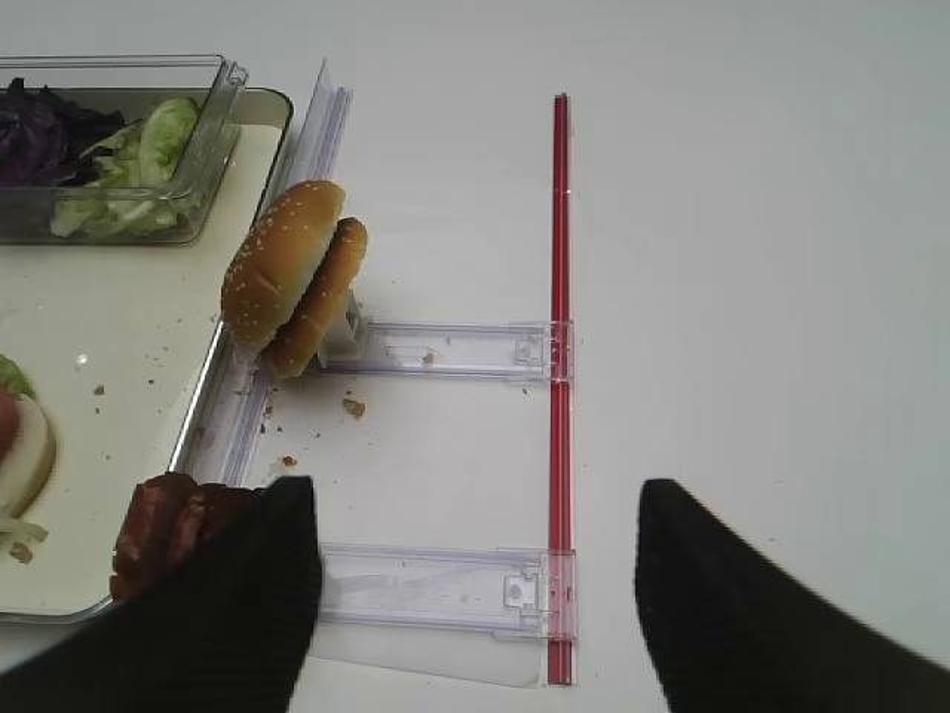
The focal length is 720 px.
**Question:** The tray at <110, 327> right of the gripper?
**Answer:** No.

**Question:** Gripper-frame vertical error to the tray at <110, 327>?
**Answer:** Down: 7.4 centimetres.

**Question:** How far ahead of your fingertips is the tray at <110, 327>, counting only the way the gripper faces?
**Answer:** 28.8 centimetres.

